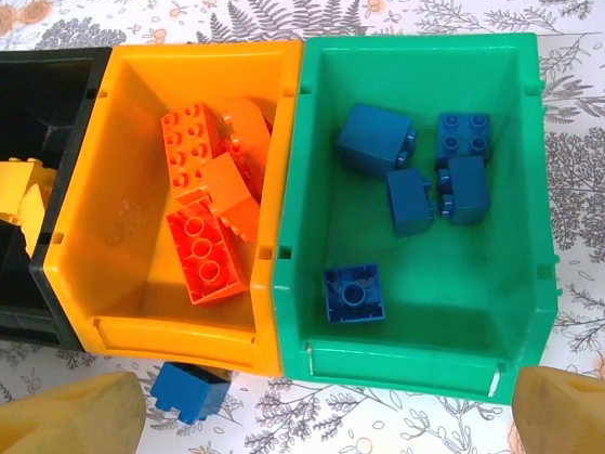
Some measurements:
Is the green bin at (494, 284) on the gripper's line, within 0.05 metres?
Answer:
no
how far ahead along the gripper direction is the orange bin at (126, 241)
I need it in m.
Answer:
roughly 0.164 metres
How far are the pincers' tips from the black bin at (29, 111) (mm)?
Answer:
roughly 347 millimetres
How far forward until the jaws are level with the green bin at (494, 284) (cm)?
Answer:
roughly 13.1 centimetres
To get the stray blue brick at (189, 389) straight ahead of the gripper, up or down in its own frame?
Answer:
down
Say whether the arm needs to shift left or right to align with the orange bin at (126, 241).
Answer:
left
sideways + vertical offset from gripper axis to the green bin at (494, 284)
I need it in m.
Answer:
right by 0.096 metres, then down by 0.057 metres
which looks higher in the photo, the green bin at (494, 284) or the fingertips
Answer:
the green bin at (494, 284)
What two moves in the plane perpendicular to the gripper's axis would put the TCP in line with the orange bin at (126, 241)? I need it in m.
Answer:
left by 0.122 metres, then down by 0.046 metres
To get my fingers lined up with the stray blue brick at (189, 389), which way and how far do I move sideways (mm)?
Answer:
left by 74 millimetres
